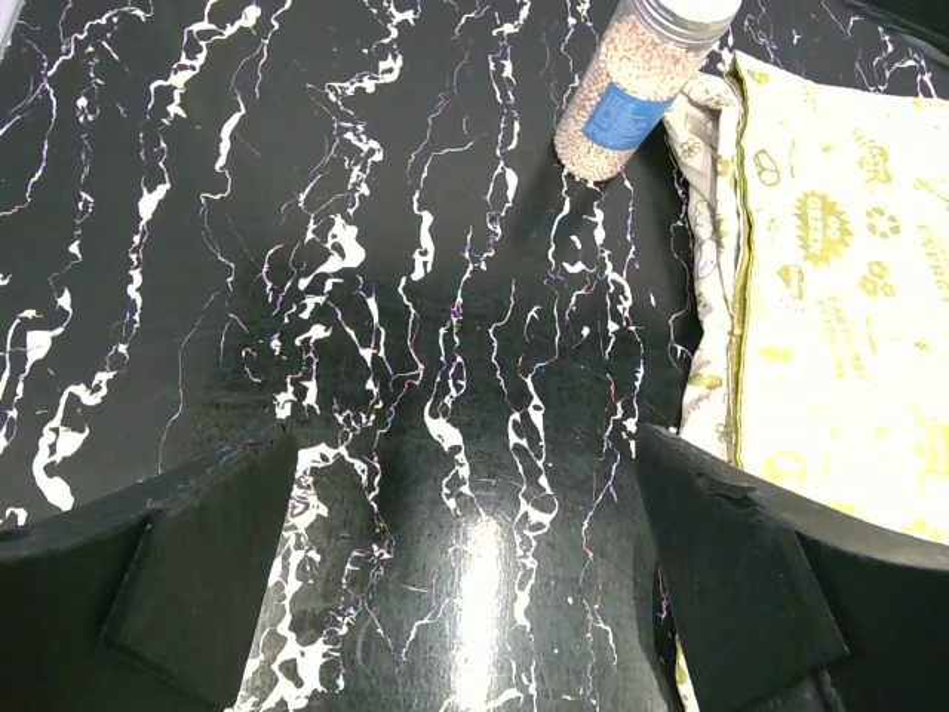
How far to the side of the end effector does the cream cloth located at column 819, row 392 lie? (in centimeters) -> Maybe 22.5 cm right.
